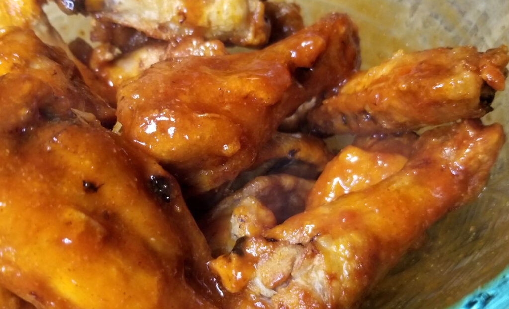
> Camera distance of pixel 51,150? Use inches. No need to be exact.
About 8 in
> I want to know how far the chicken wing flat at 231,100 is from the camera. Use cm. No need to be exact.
About 23 cm
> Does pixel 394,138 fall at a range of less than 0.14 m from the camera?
No
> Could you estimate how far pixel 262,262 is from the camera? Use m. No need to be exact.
About 0.22 m
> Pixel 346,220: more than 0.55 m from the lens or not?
No
